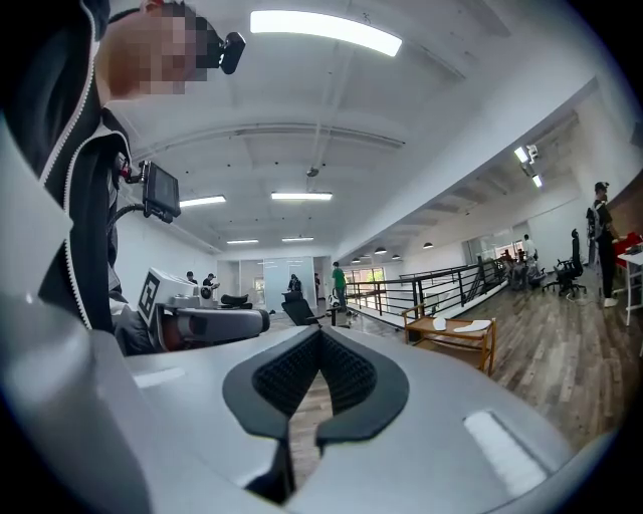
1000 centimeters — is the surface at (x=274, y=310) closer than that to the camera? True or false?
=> True.
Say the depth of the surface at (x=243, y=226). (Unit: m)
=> 5.813 meters.
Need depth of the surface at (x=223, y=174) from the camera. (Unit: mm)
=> 2865 millimeters.
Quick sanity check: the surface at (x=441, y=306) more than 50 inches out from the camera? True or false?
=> True.
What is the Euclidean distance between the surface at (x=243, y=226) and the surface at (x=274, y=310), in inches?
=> 147.9 inches.
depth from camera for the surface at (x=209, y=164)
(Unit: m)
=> 2.478 meters.
